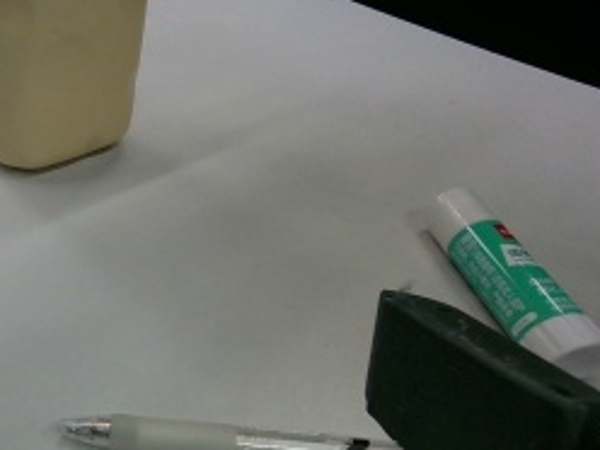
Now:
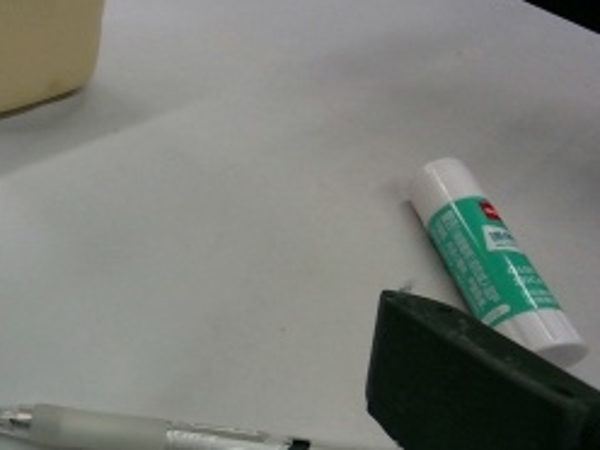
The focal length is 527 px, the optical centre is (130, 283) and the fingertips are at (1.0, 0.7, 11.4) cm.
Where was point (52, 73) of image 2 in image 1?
[92, 128]
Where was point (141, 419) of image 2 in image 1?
[212, 425]
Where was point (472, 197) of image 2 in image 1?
[486, 220]
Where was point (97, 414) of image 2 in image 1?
[172, 422]
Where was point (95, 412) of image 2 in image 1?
[170, 420]
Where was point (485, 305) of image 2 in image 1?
[512, 315]
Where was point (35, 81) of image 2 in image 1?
[77, 134]
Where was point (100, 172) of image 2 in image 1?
[141, 215]
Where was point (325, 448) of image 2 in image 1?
[384, 447]
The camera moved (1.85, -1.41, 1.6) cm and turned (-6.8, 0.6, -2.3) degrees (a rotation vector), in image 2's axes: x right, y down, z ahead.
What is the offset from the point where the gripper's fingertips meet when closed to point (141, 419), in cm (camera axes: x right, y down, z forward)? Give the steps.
Same point in image 1: (212, 425)
Lens distortion: small
Without the rotation = (212, 425) rotated by (6.8, -0.6, 2.3) degrees = (200, 363)
Parallax in x = 200 - 141 = 59 px
Pixels from centre = 200 - 130 = 70 px
Depth = (focal length * move right - pixels from centre * move ahead) / parallax = (527 * 1.85 - 70 * 1.6) / 59 = (974.95 - 112) / 59 = 862.95 / 59 = 14.6 cm
Right of the camera = (x - centre x) * depth / focal length = (141 - 130) * 14.6 / 527 = 0.3 cm
Down from the camera = (y - centre y) * depth / focal length = (419 - 283) * 14.6 / 527 = 3.8 cm
Offset = (right, down, depth) - fingertips = (0.3, 3.8, 14.6) - (1.0, 0.7, 11.4) = (-0.7, 3.1, 3.2) cm
Between the fingers? no
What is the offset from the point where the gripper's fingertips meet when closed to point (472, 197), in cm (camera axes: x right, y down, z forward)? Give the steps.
Same point in image 1: (486, 220)
Lens distortion: small
Without the rotation = (486, 220) rotated by (6.8, -0.6, 2.3) degrees = (489, 171)
Parallax in y = 171 - 197 = -26 px
Pixels from centre = 171 - 283 = -112 px
Depth = (focal length * move down - pixels from centre * move ahead) / parallax = (527 * (-1.41) - (-112) * 1.6) / (-26) = (-743.07 - (-179.2)) / (-26) = -563.87 / (-26) = 21.7 cm
Right of the camera ≈ 14.3 cm
Down from the camera ≈ -3.6 cm
Offset = (right, down, depth) - fingertips = (14.3, -3.6, 21.7) - (1.0, 0.7, 11.4) = (13.3, -4.3, 10.3) cm
Between the fingers? no
